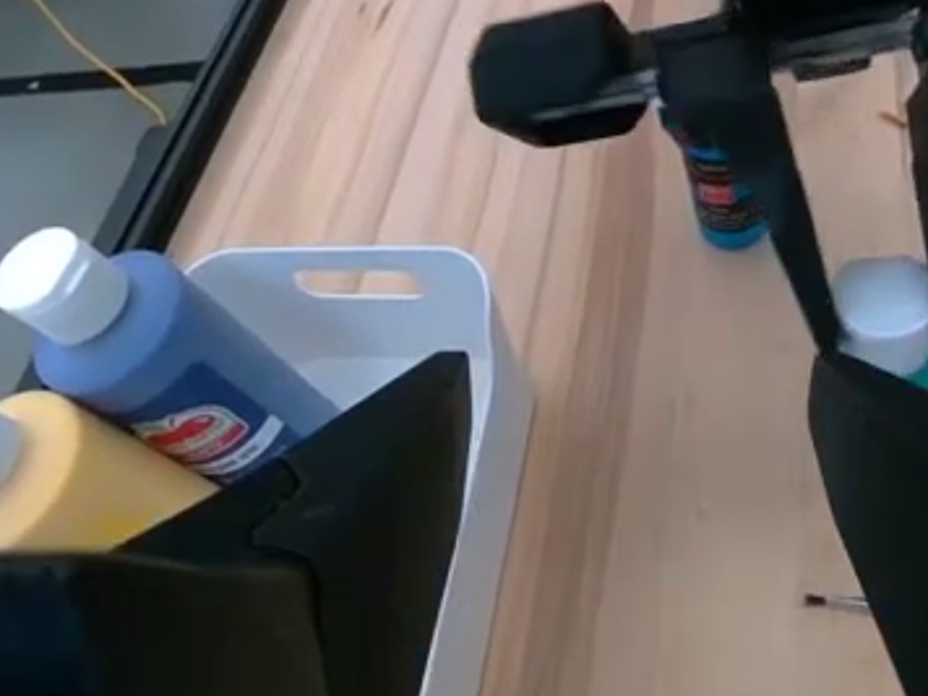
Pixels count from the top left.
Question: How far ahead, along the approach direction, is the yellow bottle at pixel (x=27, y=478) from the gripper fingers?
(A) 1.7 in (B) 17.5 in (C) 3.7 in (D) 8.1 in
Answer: (C)

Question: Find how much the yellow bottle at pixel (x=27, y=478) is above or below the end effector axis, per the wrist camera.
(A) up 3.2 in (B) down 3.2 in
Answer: (B)

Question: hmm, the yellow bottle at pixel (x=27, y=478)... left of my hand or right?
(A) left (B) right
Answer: (A)

